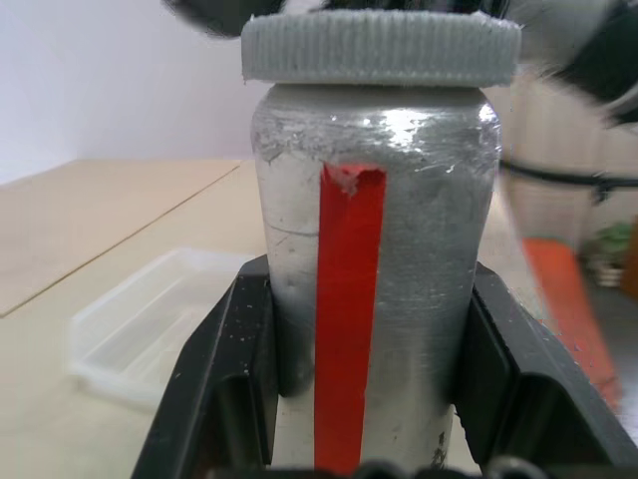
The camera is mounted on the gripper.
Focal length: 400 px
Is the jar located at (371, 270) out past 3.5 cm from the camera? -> yes
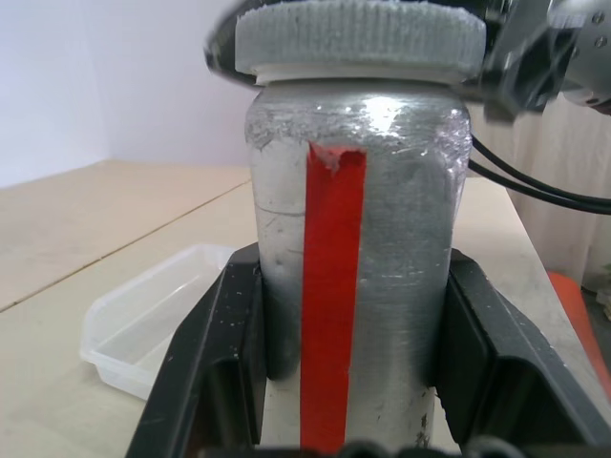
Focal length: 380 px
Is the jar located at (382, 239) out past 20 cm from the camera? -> no
